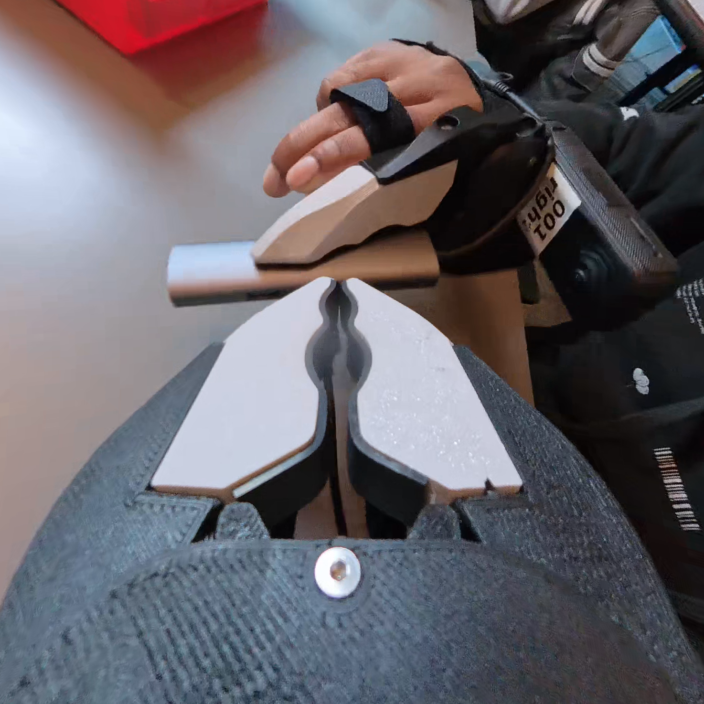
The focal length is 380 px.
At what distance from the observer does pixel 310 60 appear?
1.083ft

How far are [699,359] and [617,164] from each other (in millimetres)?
185

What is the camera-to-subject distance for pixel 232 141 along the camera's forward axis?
0.259m

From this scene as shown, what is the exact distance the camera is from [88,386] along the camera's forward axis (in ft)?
0.582

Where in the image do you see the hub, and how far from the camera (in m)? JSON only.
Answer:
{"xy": [209, 272], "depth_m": 0.146}

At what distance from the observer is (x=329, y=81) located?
166mm

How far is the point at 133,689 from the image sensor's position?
44 mm

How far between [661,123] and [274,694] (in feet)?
1.475

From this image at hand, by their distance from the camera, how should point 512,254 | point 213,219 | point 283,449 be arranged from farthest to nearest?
point 512,254 > point 213,219 > point 283,449

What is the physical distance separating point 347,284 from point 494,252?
0.264 metres

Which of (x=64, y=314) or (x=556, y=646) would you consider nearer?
(x=556, y=646)

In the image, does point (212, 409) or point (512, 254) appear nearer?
point (212, 409)

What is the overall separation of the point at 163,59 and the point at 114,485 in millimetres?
313

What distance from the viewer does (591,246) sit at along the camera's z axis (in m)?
0.170

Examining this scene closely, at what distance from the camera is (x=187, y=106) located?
0.249 m

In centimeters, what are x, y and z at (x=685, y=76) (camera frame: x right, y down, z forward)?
(98.5, -82.3, 108.4)

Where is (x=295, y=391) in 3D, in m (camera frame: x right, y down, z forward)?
(-0.012, 0.008, 0.083)

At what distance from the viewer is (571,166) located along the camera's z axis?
0.589 ft
